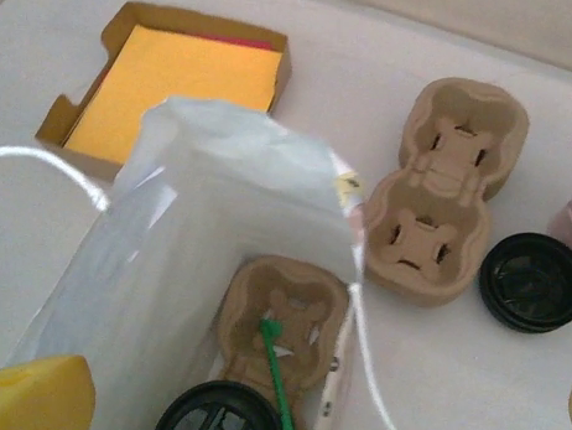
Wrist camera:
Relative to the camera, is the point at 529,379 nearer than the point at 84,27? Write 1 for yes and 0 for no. 1
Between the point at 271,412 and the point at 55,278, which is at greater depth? The point at 55,278 lies farther out.
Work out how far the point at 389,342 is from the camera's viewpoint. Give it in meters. Looks like 0.449 metres.
